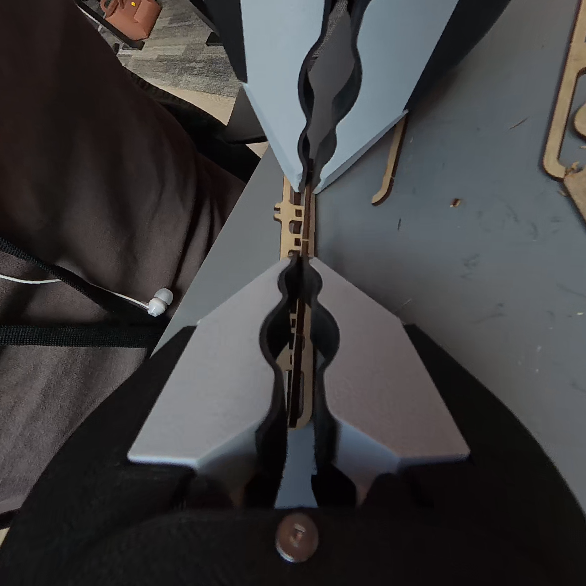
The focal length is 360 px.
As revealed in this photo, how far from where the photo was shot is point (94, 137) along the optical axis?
0.734 ft

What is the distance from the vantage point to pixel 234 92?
1.803 m

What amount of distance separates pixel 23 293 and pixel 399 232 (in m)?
0.209

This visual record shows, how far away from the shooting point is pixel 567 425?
0.097 m

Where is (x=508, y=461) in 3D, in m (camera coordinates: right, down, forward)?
(0.039, 0.030, 0.063)

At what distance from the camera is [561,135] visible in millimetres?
114

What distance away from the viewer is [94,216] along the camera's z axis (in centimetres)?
22.7

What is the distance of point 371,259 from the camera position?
0.154m

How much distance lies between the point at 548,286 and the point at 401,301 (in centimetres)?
4.8

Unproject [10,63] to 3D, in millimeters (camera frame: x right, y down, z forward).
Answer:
(-148, -121, 191)

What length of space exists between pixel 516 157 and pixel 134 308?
23.2 cm

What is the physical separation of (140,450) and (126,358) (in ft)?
0.675

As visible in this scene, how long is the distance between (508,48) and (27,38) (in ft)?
0.787

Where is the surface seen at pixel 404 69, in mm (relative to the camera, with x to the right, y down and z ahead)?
(37, -74, 115)

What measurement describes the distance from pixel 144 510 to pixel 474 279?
0.382ft

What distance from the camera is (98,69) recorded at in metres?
0.228

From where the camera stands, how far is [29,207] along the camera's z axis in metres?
0.203

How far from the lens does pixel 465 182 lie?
0.443 feet
